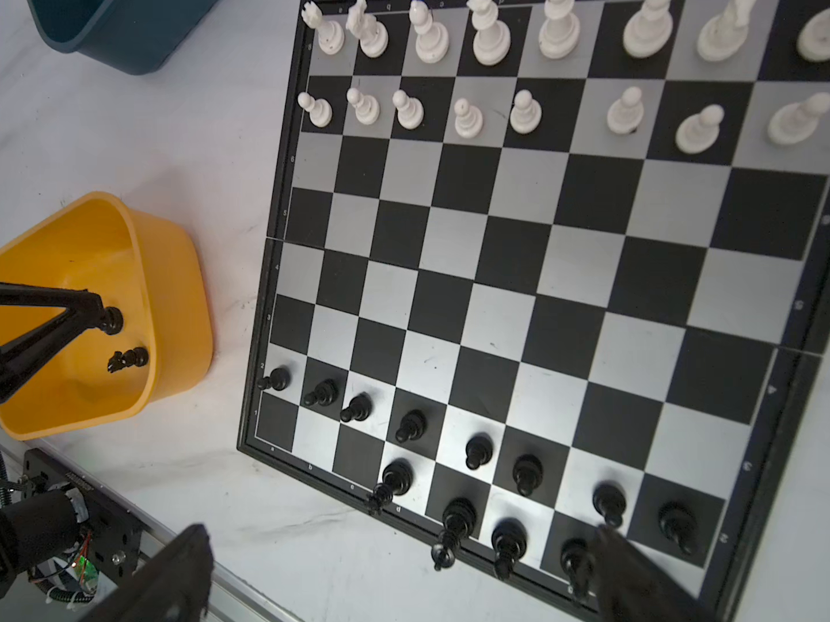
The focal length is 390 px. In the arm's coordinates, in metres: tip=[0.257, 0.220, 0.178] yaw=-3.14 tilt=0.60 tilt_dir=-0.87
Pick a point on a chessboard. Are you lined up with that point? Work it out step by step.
Chessboard: at (546, 310)
Spot straight below the gripper: (491, 412)
Error right in the image ≈ 0.030 m
Error up in the image ≈ 0.056 m
Image right, in the arm's axes = (cos(yaw), sin(yaw)) = (cos(-3.14), sin(-3.14)) = (-1.000, -0.002)
Image up, in the arm's axes = (-sin(yaw), cos(yaw)) = (0.002, -1.000)
Move = error right × image right + error up × image up = 0.030 × (-1.000, -0.002) + 0.056 × (0.002, -1.000) = (-0.030, -0.056) m
New position = tip + move = (0.257, 0.220) + (-0.030, -0.056) = (0.227, 0.164) m
Distance to move = √((-0.030)² + (-0.056)²) = 0.064 m
Lined up (within 0.02 m)? 0.064 ≥ 0.02, so no
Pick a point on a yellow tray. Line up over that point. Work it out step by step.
Yellow tray: at (101, 248)
Spot straight below the gripper: (491, 412)
Error right in the image ≈ -0.371 m
Error up in the image ≈ 0.116 m
Image right, in the arm's axes = (cos(yaw), sin(yaw)) = (cos(-3.14), sin(-3.14)) = (-1.000, -0.002)
Image up, in the arm's axes = (-sin(yaw), cos(yaw)) = (0.002, -1.000)
Move = error right × image right + error up × image up = -0.371 × (-1.000, -0.002) + 0.116 × (0.002, -1.000) = (0.371, -0.115) m
New position = tip + move = (0.257, 0.220) + (0.371, -0.115) = (0.628, 0.105) m
Distance to move = √(0.371² + (-0.115)²) = 0.388 m
Lined up before the move (within 0.02 m)? 0.388 ≥ 0.02, so no
